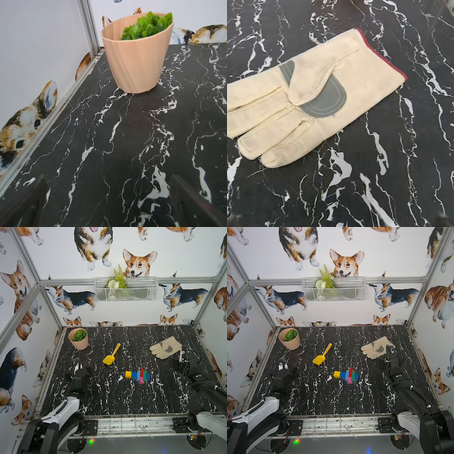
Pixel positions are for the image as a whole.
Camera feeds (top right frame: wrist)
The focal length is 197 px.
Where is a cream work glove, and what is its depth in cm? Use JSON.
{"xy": [309, 98], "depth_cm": 26.7}
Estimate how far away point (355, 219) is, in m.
0.212
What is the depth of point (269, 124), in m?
0.246
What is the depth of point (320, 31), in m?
0.359
